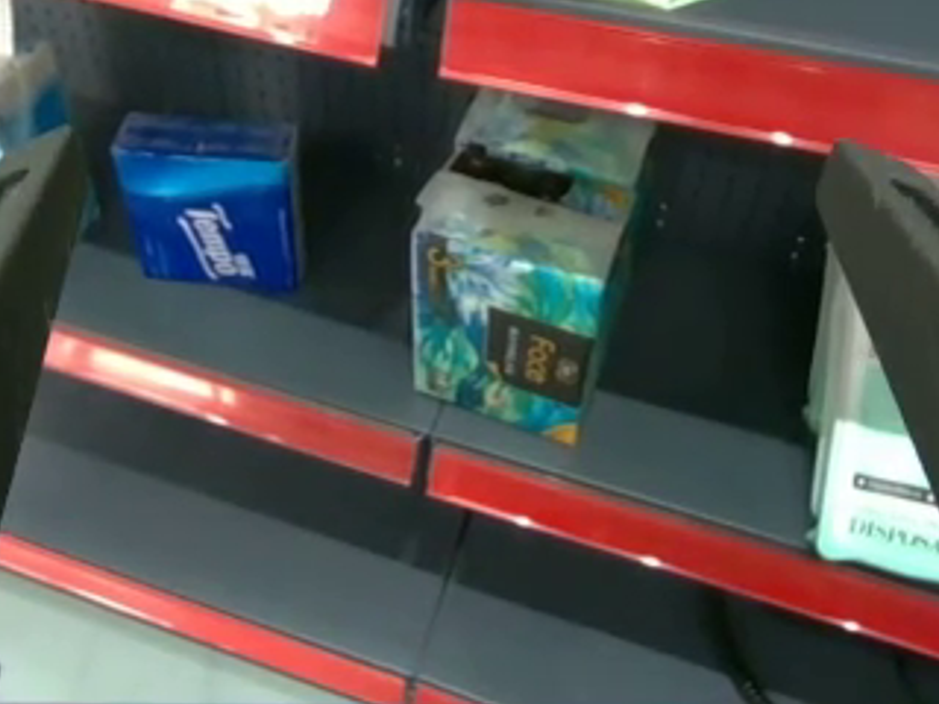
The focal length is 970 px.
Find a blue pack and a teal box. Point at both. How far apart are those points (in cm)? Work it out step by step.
Blue pack: pixel (206, 171), depth ≈ 78.1 cm
Teal box: pixel (514, 256), depth ≈ 62.3 cm
Offset across the image ≈ 23.4 cm
Depth offset = 78.1 - 62.3 = 15.8 cm
Total distance = √(offset across the image² + depth offset²) = √(23.4² + 15.8²) = 28.2 cm
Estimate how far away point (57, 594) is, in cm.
122.0
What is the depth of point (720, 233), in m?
0.891
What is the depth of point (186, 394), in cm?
81.6
